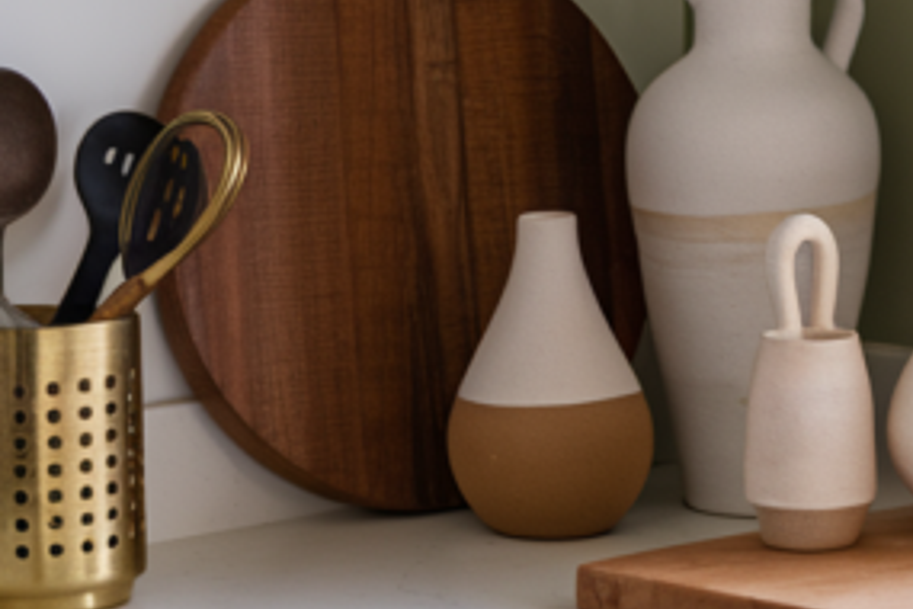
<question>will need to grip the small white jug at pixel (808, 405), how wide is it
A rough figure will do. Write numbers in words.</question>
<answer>seven centimetres</answer>
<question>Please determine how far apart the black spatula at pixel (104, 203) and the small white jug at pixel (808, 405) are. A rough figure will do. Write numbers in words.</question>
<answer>forty centimetres</answer>
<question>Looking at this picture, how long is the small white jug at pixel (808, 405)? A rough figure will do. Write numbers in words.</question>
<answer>eighteen centimetres</answer>
